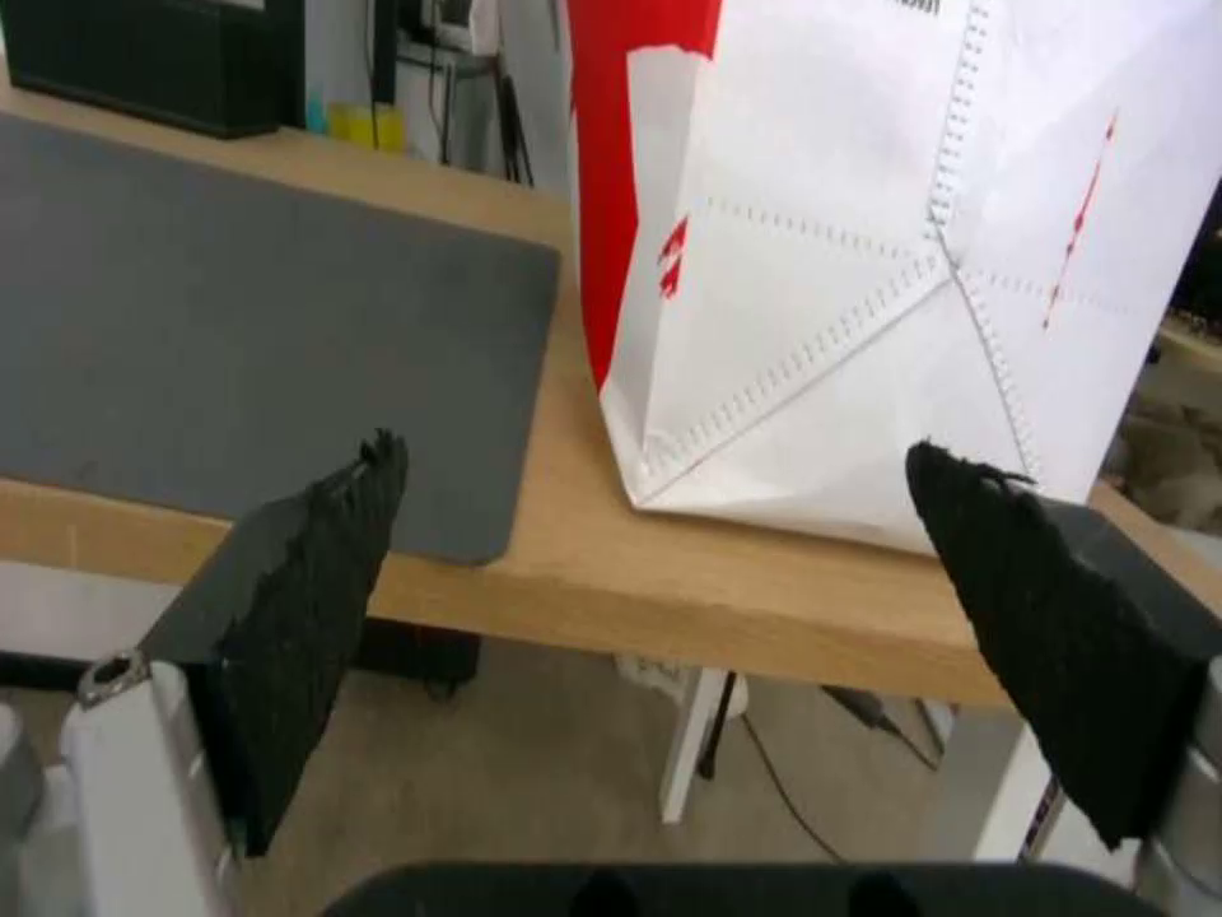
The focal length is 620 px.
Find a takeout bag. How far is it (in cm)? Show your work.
Pixel: (828, 241)
Endpoints: (581, 277), (1180, 277)
Apparent size = 1180 - 581 = 599 px
True size ≈ 23.2 cm
Depth = focal length * true size / apparent size = 620 * 23.2 / 599 = 24.0 cm
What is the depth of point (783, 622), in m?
0.214
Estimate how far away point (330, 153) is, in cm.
66.7
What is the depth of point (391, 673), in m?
1.182
